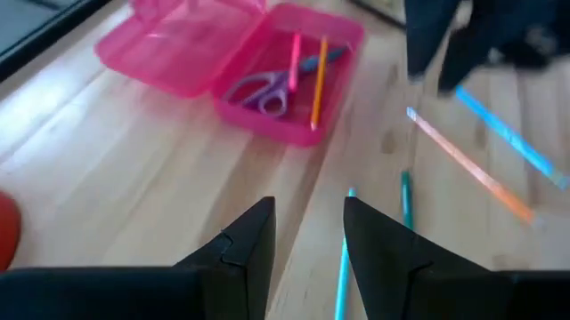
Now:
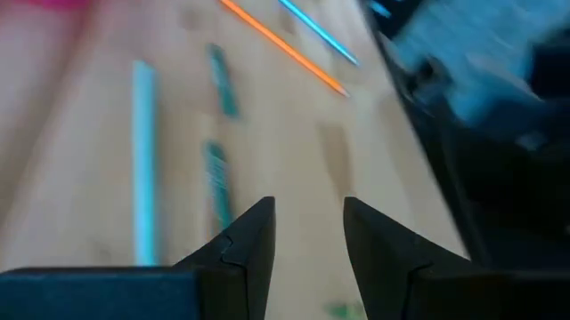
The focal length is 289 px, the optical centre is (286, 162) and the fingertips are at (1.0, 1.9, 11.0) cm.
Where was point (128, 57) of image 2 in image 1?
[343, 183]
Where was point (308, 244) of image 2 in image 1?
out of view
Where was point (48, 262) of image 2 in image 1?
out of view
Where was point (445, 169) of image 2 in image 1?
out of view
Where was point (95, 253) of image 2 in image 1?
out of view
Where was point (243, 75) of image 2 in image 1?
[427, 200]
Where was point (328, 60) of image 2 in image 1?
[522, 181]
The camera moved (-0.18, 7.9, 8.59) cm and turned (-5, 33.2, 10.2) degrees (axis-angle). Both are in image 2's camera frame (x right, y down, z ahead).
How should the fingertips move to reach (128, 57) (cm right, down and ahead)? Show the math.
Match in image 1: (343, 183)
Lens distortion: small
With the camera's turn undone = (343, 183) rotated by (5, -33.2, -10.2) degrees = (171, 162)
Shift in y = 162 - 57 = 105 px
Pixels from centre = 162 - 162 = 0 px
Depth = (focal length * move down - pixels from centre * move ahead) / shift = (289 * 7.9 - 0 * 8.59) / 105 = (2283.1 - 0) / 105 = 2283.1 / 105 = 21.7 cm
Right of the camera ≈ -12.0 cm
Down from the camera ≈ -8.0 cm
From the fingertips = (right, down, depth) - fingertips = (-12.0, -8.0, 21.7) - (1.0, 1.9, 11.0) = (-13.0, -9.9, 10.7) cm
If I closed now, would that point be between the fingertips? no
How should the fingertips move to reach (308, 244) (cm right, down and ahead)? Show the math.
Match in image 1: out of view, so can't triangulate
Depth by eye ≈ 19.4 cm
Right of the camera = (x - centre x) * depth / focal length = (308 - 286) * 19.4 / 289 = 1.5 cm
Down from the camera = (y - centre y) * depth / focal length = (244 - 162) * 19.4 / 289 = 5.5 cm
From the fingertips = (right, down, depth) - fingertips = (1.5, 5.5, 19.4) - (1.0, 1.9, 11.0) = (0.5, 3.6, 8.4) cm
If I closed now, would that point be between the fingertips? no
